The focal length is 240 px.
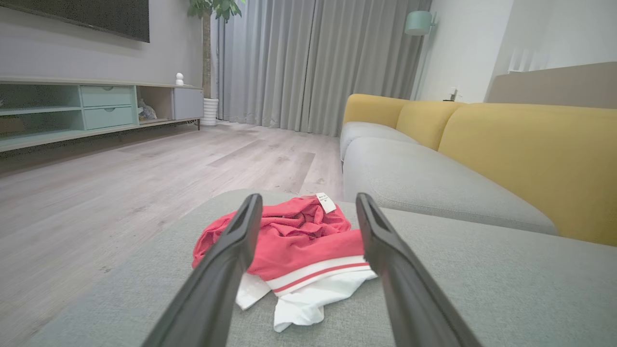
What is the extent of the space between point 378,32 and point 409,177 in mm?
3251

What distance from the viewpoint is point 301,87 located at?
3543 millimetres

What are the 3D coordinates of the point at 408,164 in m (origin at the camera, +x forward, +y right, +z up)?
(0.936, 0.397, 0.076)

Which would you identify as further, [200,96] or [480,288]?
[200,96]

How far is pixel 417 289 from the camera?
0.206ft

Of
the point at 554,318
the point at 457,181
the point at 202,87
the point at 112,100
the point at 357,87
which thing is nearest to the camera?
the point at 554,318

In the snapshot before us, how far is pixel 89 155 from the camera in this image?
5.229ft

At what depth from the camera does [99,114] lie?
157.2 centimetres

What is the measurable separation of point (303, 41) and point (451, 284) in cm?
373.7

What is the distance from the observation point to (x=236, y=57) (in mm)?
3475

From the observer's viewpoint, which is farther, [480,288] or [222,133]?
[222,133]

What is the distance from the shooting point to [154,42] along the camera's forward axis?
91.74 inches

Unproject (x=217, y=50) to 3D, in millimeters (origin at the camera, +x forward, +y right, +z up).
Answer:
(3463, -1370, 1993)

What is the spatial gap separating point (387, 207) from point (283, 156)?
1650 millimetres

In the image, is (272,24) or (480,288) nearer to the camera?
(480,288)

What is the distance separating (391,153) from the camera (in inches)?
43.28

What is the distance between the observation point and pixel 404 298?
63 mm

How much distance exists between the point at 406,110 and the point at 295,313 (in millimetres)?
2614

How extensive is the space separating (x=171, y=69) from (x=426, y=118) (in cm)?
272.7

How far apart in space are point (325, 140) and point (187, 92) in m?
1.716

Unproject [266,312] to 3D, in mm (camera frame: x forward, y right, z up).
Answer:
(228, -41, -126)

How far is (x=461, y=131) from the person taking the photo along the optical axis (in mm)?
1343

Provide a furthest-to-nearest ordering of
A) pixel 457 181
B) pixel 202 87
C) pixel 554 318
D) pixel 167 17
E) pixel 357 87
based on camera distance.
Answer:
pixel 357 87 → pixel 202 87 → pixel 167 17 → pixel 457 181 → pixel 554 318
